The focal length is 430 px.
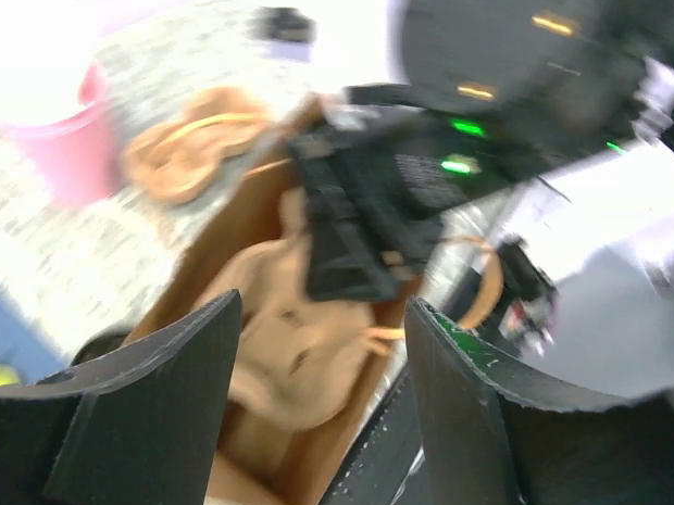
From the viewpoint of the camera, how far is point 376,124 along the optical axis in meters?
0.209

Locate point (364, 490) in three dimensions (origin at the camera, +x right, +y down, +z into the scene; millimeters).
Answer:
(32, 273, 484)

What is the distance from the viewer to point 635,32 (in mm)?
122

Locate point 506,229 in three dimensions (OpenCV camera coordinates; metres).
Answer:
(0.291, -0.039, 0.729)

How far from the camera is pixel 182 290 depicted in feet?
0.810

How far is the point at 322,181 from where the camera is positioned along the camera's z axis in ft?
0.681

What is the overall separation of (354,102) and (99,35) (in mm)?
692

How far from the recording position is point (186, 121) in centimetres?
59.2

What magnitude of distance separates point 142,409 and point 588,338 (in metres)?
0.735

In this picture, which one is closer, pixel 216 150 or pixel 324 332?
pixel 324 332

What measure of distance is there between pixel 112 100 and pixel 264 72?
258 millimetres

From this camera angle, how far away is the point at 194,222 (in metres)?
0.590

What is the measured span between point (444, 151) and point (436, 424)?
0.124 metres

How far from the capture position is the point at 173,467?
92 millimetres

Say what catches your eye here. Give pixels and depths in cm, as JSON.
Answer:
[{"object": "carrier", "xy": [287, 349], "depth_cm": 29.2}]

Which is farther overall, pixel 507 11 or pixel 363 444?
pixel 363 444

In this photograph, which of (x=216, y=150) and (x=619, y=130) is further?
(x=216, y=150)

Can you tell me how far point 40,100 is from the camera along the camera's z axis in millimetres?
478
